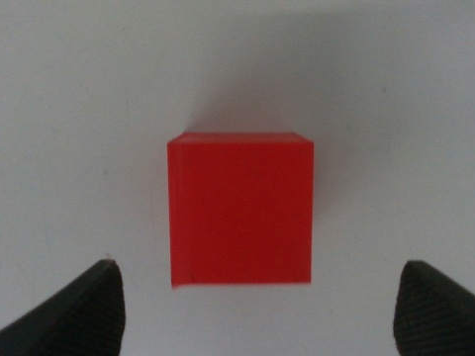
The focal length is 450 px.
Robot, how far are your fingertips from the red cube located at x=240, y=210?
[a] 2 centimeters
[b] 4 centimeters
[b] 4 centimeters
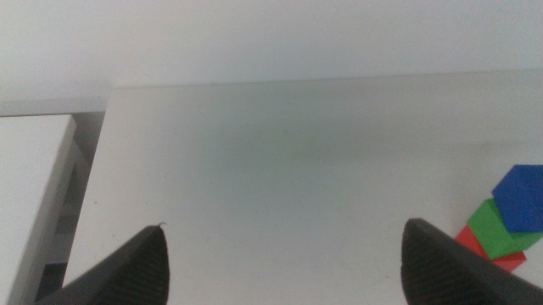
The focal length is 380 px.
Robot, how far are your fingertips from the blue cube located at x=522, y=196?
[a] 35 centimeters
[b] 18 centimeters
[a] 35 centimeters
